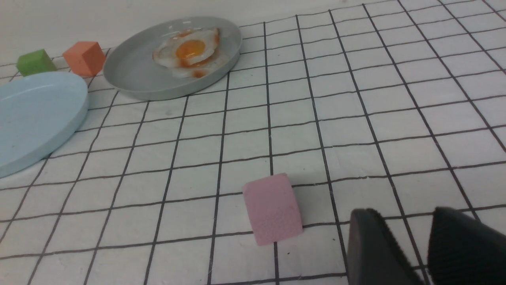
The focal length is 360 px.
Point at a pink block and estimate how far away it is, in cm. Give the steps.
Position in the image: (267, 192)
Edges: (264, 178), (281, 239)
Apparent span = sqrt((281 - 264)^2 + (239 - 178)^2) = 63 px
True span: about 4.7 cm
Distance from the camera = focal length * true span / apparent span = 360 * 4.7 / 63 = 26.9 cm
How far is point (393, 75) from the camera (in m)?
0.391
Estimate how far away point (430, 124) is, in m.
0.328
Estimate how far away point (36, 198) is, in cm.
34.7
